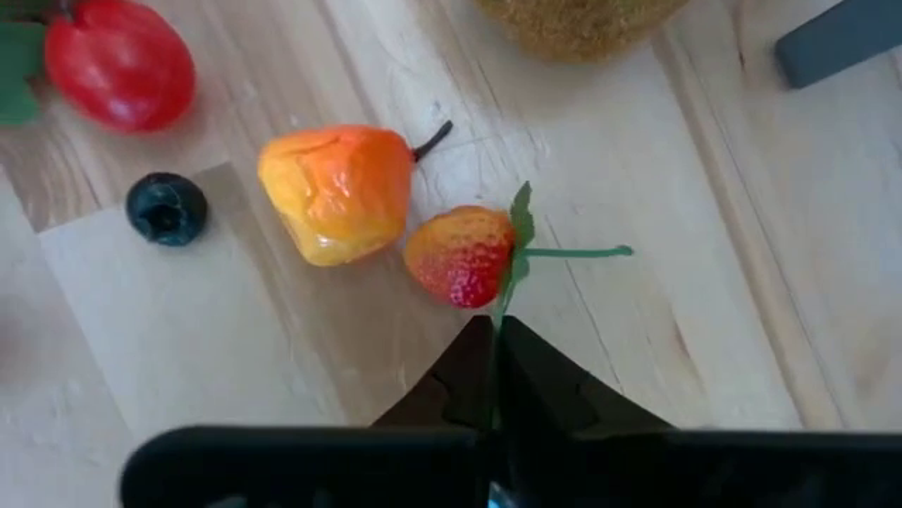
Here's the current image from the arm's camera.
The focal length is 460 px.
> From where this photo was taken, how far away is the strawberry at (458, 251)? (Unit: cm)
10.0 cm
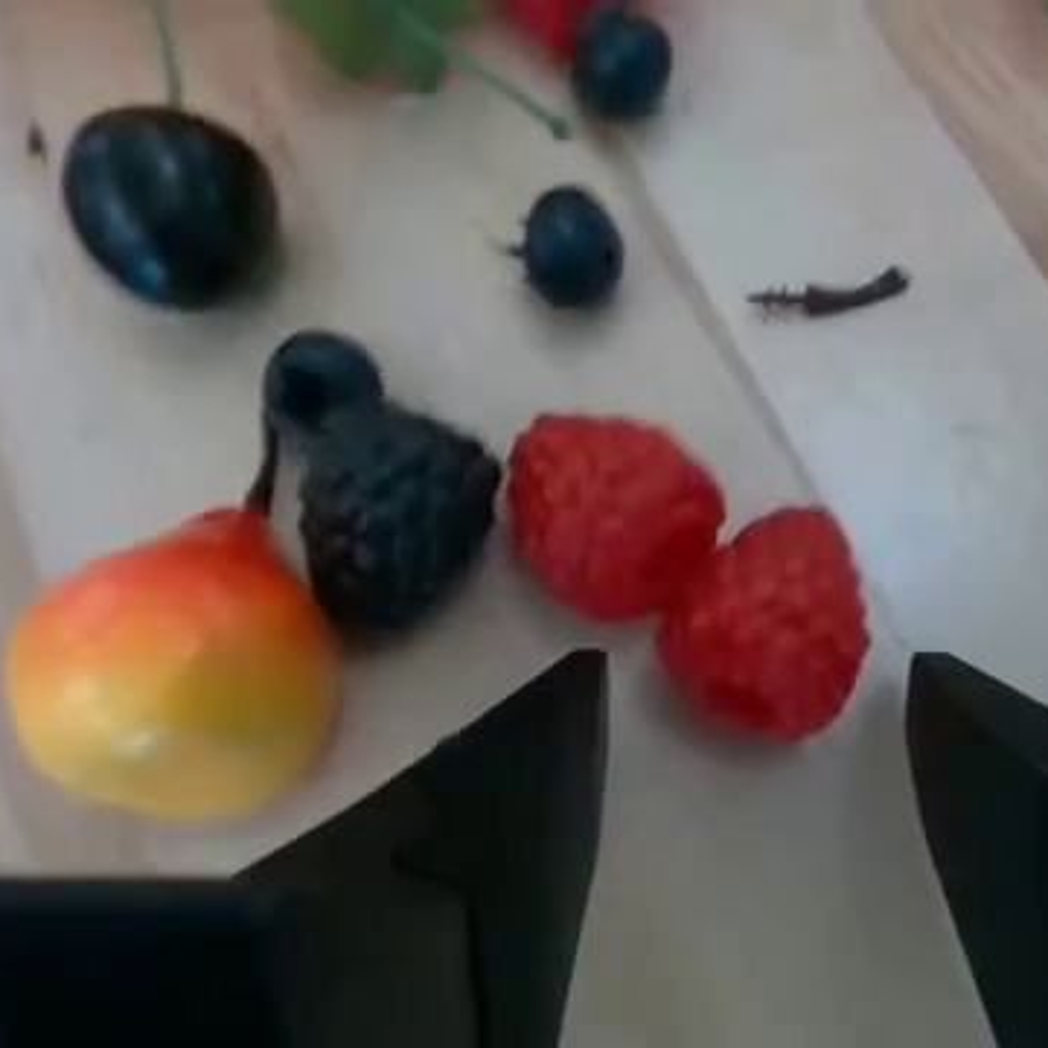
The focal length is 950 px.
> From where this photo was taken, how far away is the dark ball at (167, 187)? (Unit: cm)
11.6 cm
